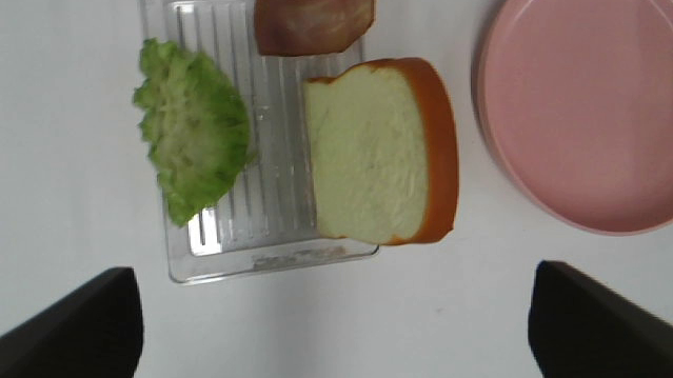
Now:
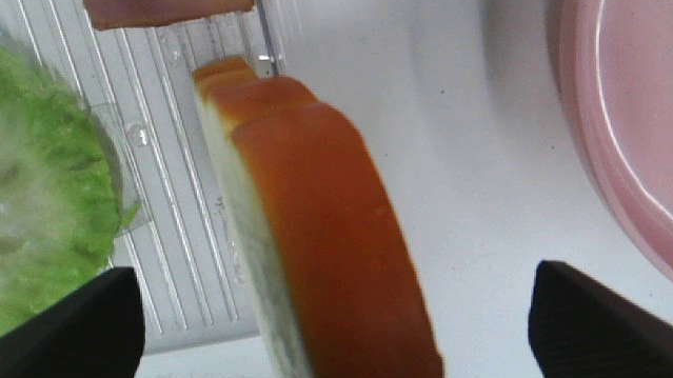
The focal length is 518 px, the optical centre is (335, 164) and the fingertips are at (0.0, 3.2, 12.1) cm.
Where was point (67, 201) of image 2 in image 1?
[221, 144]
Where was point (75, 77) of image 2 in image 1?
[235, 79]
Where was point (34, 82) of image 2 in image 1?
[218, 77]
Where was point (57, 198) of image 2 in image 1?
[215, 141]
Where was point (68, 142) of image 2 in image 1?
[228, 111]
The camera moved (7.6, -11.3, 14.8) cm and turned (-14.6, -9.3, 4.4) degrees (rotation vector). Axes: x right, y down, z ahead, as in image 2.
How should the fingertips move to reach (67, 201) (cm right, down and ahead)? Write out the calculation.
Same point in image 1: (221, 144)
Lens distortion: small
Without the rotation = (221, 144) rotated by (14.6, 9.3, -4.4) degrees = (298, 15)
Disparity in x = 298 − 67 = 231 px
Pixels from centre = 298 − 335 = -37 px
Depth = (focal length × move right − pixels from centre × move ahead) ÷ disparity = (518 × 7.6 − (-37) × 14.8) ÷ 231 = (3936.8 − (-547.6)) ÷ 231 = 4484.4 ÷ 231 = 19.4 cm
Right of the camera = (x − centre x) × depth ÷ focal length = (67 − 335) × 19.4 ÷ 518 = -10.0 cm
Down from the camera = (y − centre y) × depth ÷ focal length = (201 − 164) × 19.4 ÷ 518 = 1.4 cm
From the fingertips = (right, down, depth) − fingertips = (-10.0, 1.4, 19.4) − (0.0, 3.2, 12.1) = (-10.0, -1.8, 7.3) cm
If I closed now, would that point be between the fingertips? no
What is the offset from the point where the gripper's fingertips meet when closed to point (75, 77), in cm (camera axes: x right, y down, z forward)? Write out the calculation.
Same point in image 1: (235, 79)
Lens distortion: small
Without the rotation = (235, 79) rotated by (14.6, 9.3, -4.4) degrees = (305, -57)
Disparity in x = 305 − 75 = 230 px
Pixels from centre = 305 − 335 = -30 px
Depth = (focal length × move right − pixels from centre × move ahead) ÷ disparity = (518 × 7.6 − (-30) × 14.8) ÷ 230 = (3936.8 − (-444)) ÷ 230 = 4380.8 ÷ 230 = 19.0 cm
Right of the camera ≈ -9.4 cm
Down from the camera ≈ -3.1 cm
From the fingertips = (right, down, depth) − fingertips = (-9.4, -3.1, 19.0) − (0.0, 3.2, 12.1) = (-9.4, -6.3, 6.9) cm
If I closed now, would that point be between the fingertips? no
